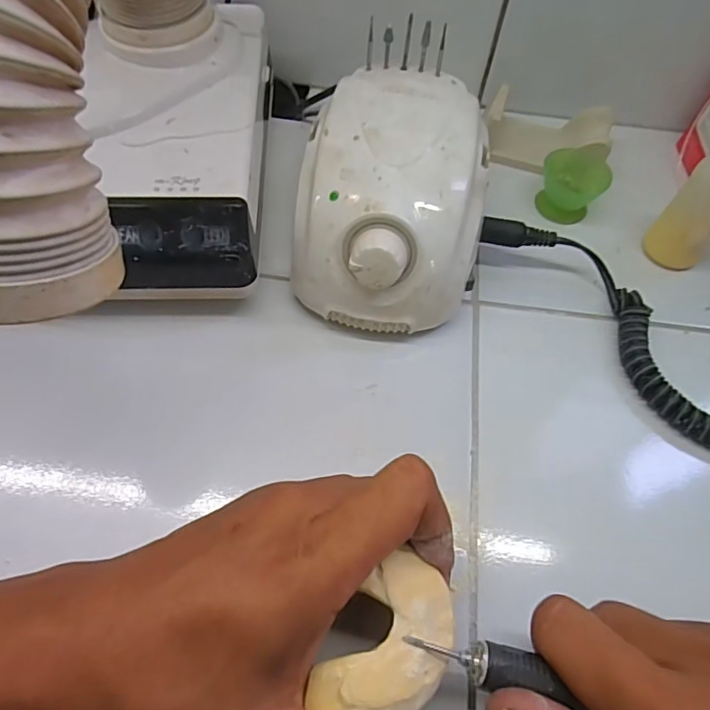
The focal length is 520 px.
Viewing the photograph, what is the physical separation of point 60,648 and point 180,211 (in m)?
0.190

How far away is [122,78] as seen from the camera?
0.962 feet

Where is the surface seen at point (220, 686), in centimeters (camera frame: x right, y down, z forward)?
(-4.3, 10.7, 16.6)

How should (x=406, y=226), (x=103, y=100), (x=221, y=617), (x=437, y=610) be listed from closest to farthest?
(x=221, y=617) → (x=437, y=610) → (x=406, y=226) → (x=103, y=100)

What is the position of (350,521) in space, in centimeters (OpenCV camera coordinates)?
(-0.2, 5.7, 17.7)

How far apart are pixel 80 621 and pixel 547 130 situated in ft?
1.343

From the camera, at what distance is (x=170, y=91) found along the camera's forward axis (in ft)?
0.982

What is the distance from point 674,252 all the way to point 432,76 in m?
0.183

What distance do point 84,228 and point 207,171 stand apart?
116 millimetres

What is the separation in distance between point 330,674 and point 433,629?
41 millimetres

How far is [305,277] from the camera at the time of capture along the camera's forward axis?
0.936 feet

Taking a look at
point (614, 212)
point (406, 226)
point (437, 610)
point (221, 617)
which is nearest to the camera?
point (221, 617)

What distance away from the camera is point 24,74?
0.453 feet

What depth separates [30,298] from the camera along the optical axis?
161 millimetres

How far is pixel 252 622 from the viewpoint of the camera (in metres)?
0.168

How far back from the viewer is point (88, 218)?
168 mm

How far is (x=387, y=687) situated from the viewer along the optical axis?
0.595ft

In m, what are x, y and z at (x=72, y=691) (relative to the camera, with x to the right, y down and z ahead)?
(-0.090, 0.107, 0.164)

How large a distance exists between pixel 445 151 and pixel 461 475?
0.548 feet

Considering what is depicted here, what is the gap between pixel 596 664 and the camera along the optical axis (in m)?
0.169

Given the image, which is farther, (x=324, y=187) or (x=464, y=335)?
(x=464, y=335)

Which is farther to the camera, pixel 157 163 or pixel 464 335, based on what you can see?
pixel 464 335
